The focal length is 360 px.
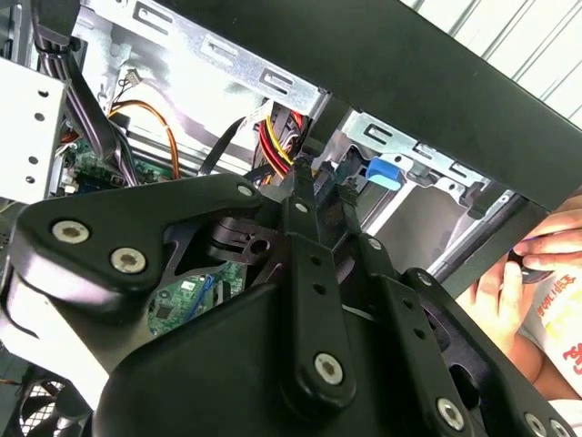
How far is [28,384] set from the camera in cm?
34.0

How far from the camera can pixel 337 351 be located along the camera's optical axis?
6.8 centimetres

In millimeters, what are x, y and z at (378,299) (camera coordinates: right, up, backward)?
(24, -22, -97)

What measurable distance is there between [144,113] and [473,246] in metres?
0.26

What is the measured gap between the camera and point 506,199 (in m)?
0.18

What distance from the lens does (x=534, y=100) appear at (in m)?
0.14

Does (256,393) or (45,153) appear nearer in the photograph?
(256,393)

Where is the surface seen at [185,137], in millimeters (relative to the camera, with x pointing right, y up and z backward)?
(-91, 69, -316)

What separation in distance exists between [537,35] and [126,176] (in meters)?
0.34

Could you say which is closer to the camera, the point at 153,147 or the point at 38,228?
the point at 38,228

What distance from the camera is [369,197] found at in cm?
18.5

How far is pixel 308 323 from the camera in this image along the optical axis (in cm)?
7.1

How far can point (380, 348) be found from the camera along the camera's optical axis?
0.277 feet

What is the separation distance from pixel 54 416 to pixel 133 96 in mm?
302

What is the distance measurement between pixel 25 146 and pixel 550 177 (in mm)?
226

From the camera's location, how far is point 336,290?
0.09 metres

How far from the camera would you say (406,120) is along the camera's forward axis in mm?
141

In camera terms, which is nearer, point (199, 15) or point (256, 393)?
point (256, 393)

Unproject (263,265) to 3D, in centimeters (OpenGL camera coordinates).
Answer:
(-0.8, -1.5, -11.0)

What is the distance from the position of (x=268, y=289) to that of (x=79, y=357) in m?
0.04

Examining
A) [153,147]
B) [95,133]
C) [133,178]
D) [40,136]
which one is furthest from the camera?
[153,147]

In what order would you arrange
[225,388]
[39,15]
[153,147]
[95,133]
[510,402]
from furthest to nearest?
[153,147]
[95,133]
[39,15]
[510,402]
[225,388]

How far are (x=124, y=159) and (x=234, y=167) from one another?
120 mm
